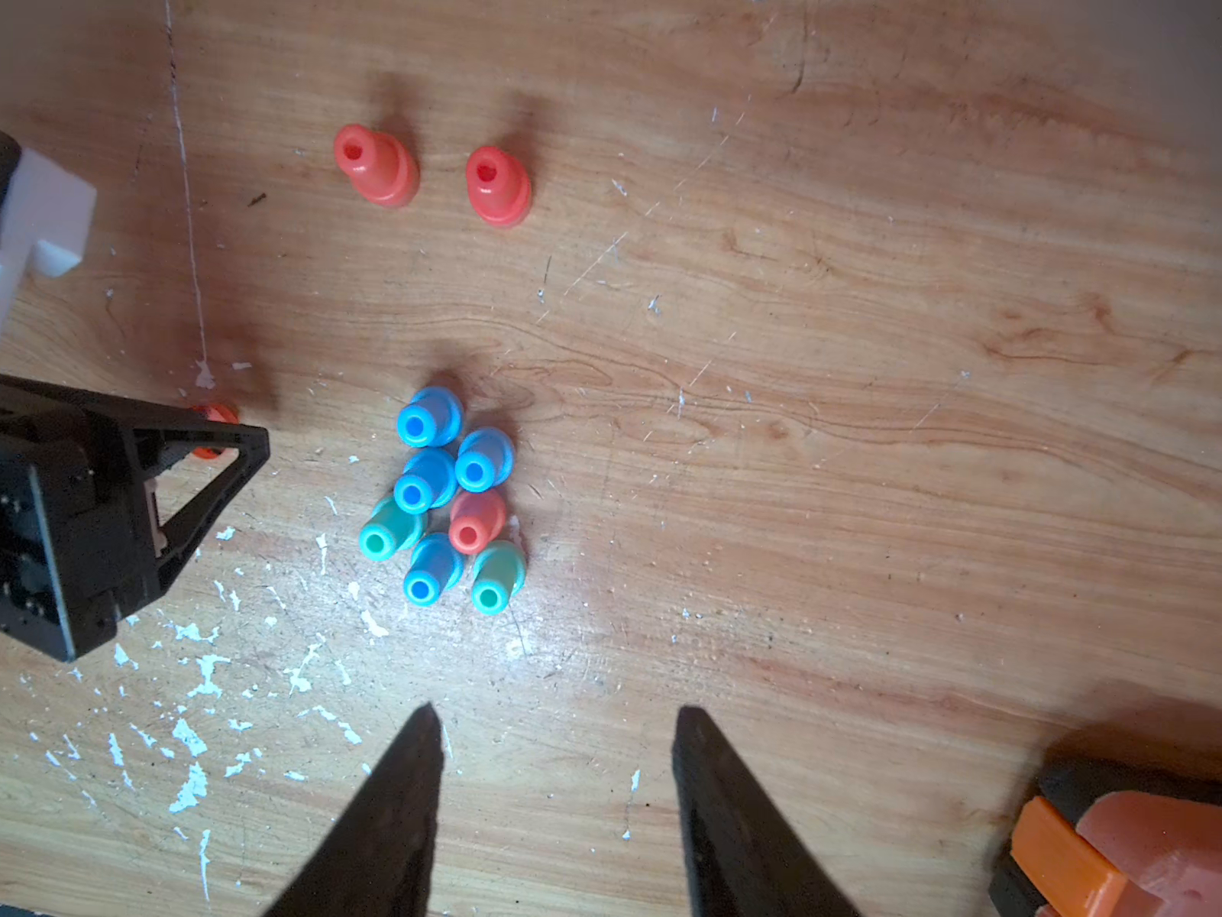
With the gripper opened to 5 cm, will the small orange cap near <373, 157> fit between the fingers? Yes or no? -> yes
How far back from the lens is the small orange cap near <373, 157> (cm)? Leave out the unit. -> 19.7
